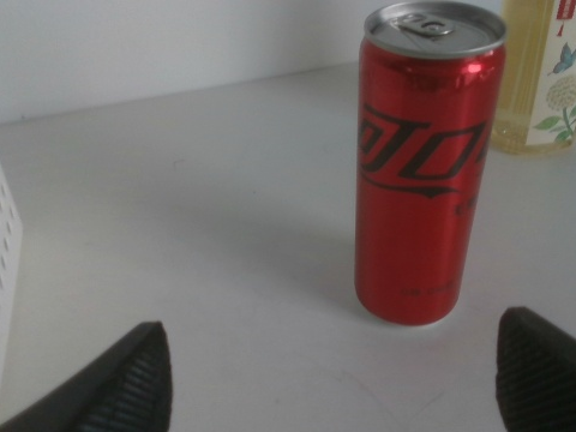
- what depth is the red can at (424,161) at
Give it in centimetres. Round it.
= 20
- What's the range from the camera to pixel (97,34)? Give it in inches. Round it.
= 18
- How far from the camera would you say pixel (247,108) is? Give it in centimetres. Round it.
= 49
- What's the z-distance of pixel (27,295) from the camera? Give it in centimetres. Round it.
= 31
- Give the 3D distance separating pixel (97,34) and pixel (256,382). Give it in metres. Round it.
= 0.34
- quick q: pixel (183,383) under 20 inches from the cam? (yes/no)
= yes
